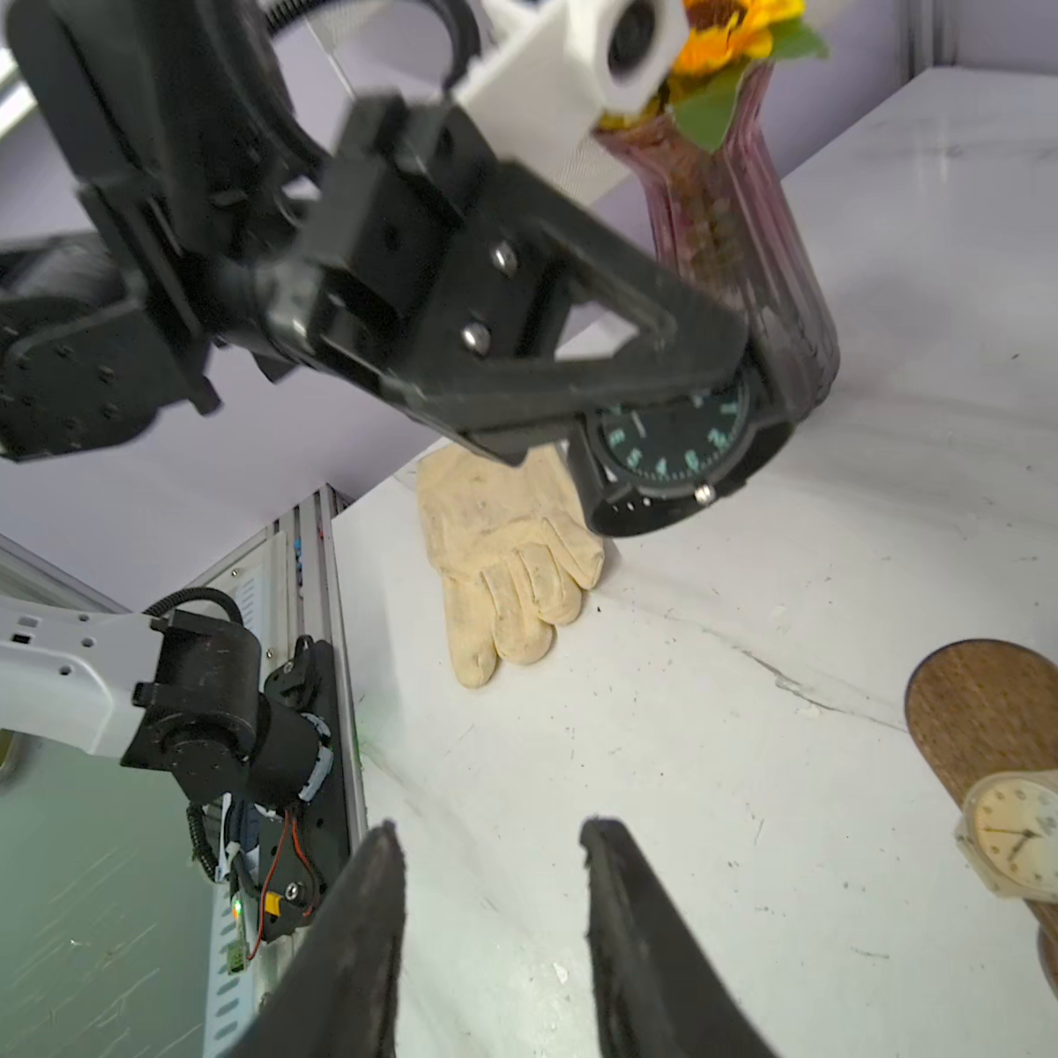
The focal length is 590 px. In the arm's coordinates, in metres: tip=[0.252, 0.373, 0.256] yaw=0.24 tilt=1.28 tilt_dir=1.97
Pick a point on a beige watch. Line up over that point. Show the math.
Beige watch: pixel (1037, 838)
Going straight down, the gripper lands at: (757, 1034)
Gap right in the picture ≈ 0.102 m
Gap up in the picture ≈ 0.029 m
Picture right, in the arm's axes = (cos(yaw), sin(yaw)) = (cos(0.24), sin(0.24)) = (0.971, 0.238)
Picture up, in the arm's axes = (-sin(yaw), cos(yaw)) = (-0.238, 0.971)
Move = gap right × picture right + gap up × picture up = 0.102 × (0.971, 0.238) + 0.029 × (-0.238, 0.971) = (0.092, 0.052) m
Target = tip + move = (0.252, 0.373) + (0.092, 0.052) = (0.344, 0.425) m
Length of the move = √(0.092² + 0.052²) = 0.106 m
Lined up to begin with (within 0.02 m)? 0.106 ≥ 0.02, so no
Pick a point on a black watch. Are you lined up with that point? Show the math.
Black watch: pixel (673, 443)
Going straight down, the gripper lands at: (757, 1034)
Gap right in the picture ≈ 0.043 m, after correcting for the viewing angle (in raw pixels, the point is left of the landing spot)
Gap up in the picture ≈ 0.088 m
Picture right, in the arm's axes = (cos(yaw), sin(yaw)) = (cos(0.24), sin(0.24)) = (0.971, 0.238)
Picture up, in the arm's axes = (-sin(yaw), cos(yaw)) = (-0.238, 0.971)
Move = gap right × picture right + gap up × picture up = 0.043 × (0.971, 0.238) + 0.088 × (-0.238, 0.971) = (0.021, 0.096) m
Target = tip + move = (0.252, 0.373) + (0.021, 0.096) = (0.273, 0.469) m
Length of the move = √(0.021² + 0.096²) = 0.098 m
Lined up (within 0.02 m)? 0.098 ≥ 0.02, so no
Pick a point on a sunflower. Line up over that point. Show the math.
Sunflower: pixel (718, 43)
Going straight down, the gripper lands at: (757, 1034)
Gap right in the picture ≈ 0.106 m, after correcting for the viewing angle (in raw pixels, the point is left of the landing spot)
Gap up in the picture ≈ 0.265 m
Picture right, in the arm's axes = (cos(yaw), sin(yaw)) = (cos(0.24), sin(0.24)) = (0.971, 0.238)
Picture up, in the arm's axes = (-sin(yaw), cos(yaw)) = (-0.238, 0.971)
Move = gap right × picture right + gap up × picture up = 0.106 × (0.971, 0.238) + 0.265 × (-0.238, 0.971) = (0.040, 0.283) m
Target = tip + move = (0.252, 0.373) + (0.040, 0.283) = (0.292, 0.656) m
Length of the move = √(0.040² + 0.283²) = 0.286 m
Lined up to begin with (within 0.02 m)? 0.286 ≥ 0.02, so no
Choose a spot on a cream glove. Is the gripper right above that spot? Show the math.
Cream glove: pixel (505, 559)
Going straight down, the gripper lands at: (757, 1034)
Gap right in the picture ≈ -0.105 m
Gap up in the picture ≈ 0.268 m
Picture right, in the arm's axes = (cos(yaw), sin(yaw)) = (cos(0.24), sin(0.24)) = (0.971, 0.238)
Picture up, in the arm's axes = (-sin(yaw), cos(yaw)) = (-0.238, 0.971)
Move = gap right × picture right + gap up × picture up = -0.105 × (0.971, 0.238) + 0.268 × (-0.238, 0.971) = (-0.166, 0.235) m
Target = tip + move = (0.252, 0.373) + (-0.166, 0.235) = (0.086, 0.608) m
Length of the move = √((-0.166)² + 0.235²) = 0.288 m
Lined up (within 0.02 m)? 0.288 ≥ 0.02, so no
